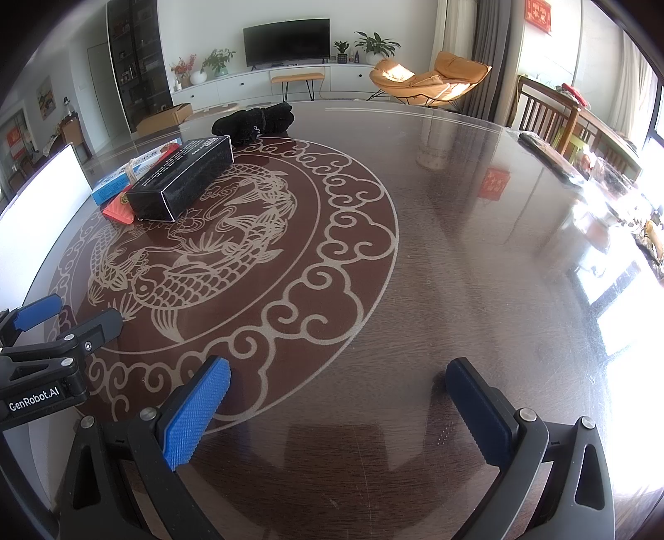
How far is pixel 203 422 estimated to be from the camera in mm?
74

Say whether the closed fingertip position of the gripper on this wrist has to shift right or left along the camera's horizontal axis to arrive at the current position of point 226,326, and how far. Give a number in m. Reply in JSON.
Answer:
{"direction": "left", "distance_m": 0.057}

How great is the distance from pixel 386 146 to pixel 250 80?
2.649m

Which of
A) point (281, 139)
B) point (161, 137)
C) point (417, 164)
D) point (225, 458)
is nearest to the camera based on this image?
point (225, 458)

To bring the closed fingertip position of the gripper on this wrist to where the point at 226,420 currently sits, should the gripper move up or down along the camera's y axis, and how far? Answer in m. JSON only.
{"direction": "down", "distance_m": 0.023}

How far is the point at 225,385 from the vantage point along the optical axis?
3.86 inches

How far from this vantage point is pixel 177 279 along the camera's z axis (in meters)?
0.138

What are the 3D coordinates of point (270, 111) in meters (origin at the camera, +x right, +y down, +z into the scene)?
(-0.077, -0.202, 0.242)

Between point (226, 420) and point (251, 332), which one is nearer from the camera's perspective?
point (226, 420)

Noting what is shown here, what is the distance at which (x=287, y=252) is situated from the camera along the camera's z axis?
149 millimetres

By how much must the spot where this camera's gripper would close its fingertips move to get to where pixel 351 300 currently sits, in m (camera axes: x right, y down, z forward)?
(0.007, -0.028, 0.001)

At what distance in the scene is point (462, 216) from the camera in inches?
6.85

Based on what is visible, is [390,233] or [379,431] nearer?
[379,431]

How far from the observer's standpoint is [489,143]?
293 mm

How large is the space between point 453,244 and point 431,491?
0.474 ft

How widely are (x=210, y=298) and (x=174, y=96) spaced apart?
127.04 inches

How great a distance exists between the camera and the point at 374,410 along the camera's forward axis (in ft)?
0.321

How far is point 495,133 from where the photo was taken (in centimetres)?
33.7

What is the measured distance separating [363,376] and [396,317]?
1.36 inches

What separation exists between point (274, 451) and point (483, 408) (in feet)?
0.271

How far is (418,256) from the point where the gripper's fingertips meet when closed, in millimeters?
75

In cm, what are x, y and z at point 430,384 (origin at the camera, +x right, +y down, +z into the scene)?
(4.3, 4.5, 10.4)

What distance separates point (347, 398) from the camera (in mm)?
101

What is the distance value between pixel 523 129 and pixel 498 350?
2.276m

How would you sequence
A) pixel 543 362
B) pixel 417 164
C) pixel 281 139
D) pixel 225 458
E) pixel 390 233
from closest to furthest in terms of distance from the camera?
pixel 225 458, pixel 543 362, pixel 390 233, pixel 417 164, pixel 281 139

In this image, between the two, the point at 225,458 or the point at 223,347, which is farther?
the point at 223,347

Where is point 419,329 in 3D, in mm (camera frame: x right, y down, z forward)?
(41, 22, 120)
